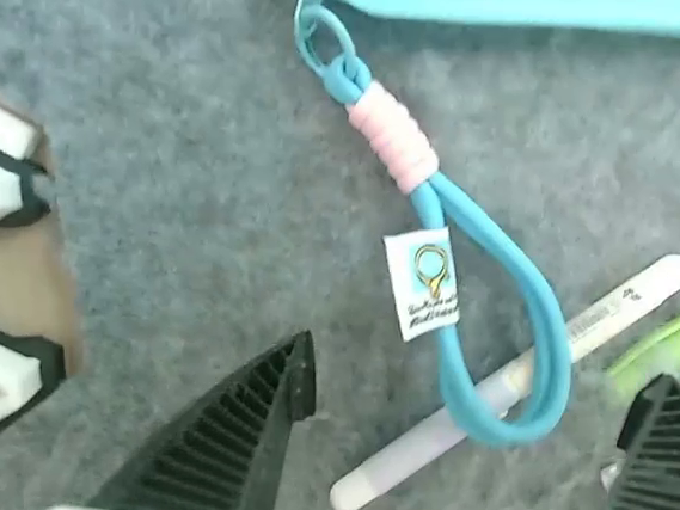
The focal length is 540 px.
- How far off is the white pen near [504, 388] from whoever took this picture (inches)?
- About 7.0 in
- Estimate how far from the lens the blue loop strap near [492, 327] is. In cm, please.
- About 18.1 cm
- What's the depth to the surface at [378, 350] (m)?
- About 0.179 m
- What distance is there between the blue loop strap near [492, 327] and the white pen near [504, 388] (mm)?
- About 20 mm
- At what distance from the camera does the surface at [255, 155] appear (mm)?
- About 166 mm
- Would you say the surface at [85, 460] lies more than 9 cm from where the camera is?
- Yes
